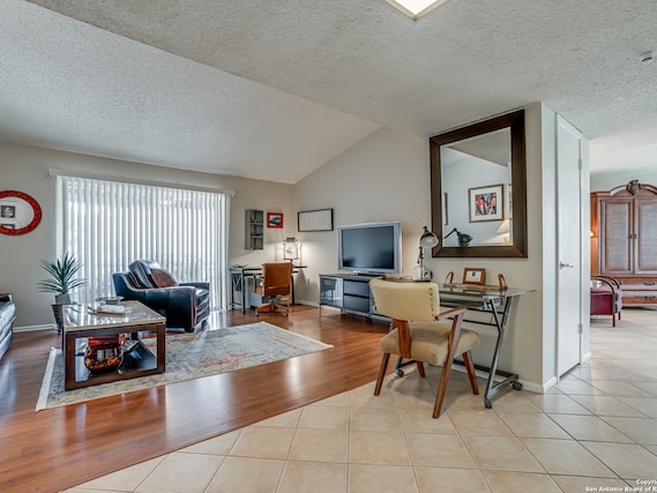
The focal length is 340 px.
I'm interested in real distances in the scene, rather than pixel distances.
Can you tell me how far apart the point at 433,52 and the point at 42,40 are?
3132mm

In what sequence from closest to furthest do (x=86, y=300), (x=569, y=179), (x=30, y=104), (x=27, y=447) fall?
(x=27, y=447) → (x=569, y=179) → (x=30, y=104) → (x=86, y=300)

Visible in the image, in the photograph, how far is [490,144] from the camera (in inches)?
112

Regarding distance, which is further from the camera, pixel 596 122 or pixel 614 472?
pixel 596 122

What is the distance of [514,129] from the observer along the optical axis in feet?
8.74

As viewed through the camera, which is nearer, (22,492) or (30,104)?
(22,492)

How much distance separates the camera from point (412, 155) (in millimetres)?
4718

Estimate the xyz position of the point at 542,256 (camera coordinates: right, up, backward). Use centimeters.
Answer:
(155, -8, -254)

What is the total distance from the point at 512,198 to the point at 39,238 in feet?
17.8

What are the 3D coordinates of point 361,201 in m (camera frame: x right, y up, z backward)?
(0.53, 0.72, -5.47)

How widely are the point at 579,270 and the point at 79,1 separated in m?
3.90

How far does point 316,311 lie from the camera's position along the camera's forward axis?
5.80m

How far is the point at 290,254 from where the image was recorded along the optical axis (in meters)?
6.71

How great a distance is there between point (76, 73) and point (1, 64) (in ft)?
1.86

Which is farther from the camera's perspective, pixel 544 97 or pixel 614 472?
pixel 544 97

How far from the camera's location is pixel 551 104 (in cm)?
258

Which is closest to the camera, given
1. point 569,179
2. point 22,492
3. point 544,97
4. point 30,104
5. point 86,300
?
point 22,492

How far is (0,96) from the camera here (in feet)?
10.9

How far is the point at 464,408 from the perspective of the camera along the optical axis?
2268 mm

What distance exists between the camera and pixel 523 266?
2.64 m

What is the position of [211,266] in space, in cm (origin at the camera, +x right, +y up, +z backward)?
(-202, -34, -581)

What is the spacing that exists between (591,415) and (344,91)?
8.52ft

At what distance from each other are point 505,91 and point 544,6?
88cm
